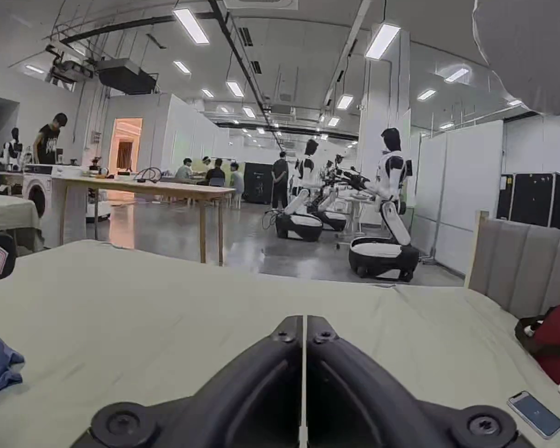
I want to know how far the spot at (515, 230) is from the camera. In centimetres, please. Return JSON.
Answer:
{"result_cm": 71.7}
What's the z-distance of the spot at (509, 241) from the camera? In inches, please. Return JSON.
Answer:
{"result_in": 29.5}
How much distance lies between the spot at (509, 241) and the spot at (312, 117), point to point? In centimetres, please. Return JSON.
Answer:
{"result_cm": 828.2}
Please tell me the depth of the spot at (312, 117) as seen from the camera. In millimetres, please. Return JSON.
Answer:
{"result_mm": 8194}
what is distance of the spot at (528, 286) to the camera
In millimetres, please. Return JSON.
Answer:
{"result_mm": 607}
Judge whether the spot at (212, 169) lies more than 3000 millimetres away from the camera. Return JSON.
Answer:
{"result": true}
